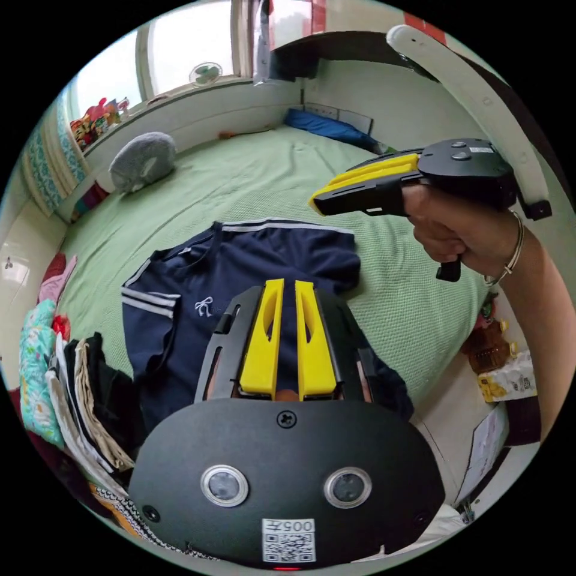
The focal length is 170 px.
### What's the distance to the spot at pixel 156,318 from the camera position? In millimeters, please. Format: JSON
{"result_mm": 351}

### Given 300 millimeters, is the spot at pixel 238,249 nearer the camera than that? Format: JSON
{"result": false}

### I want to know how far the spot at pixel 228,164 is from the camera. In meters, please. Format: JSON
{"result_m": 0.754}

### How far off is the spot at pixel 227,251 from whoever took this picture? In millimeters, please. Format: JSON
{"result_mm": 438}

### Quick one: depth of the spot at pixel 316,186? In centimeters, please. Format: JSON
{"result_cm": 58.2}

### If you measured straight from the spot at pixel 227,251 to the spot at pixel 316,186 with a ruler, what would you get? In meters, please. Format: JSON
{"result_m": 0.434}

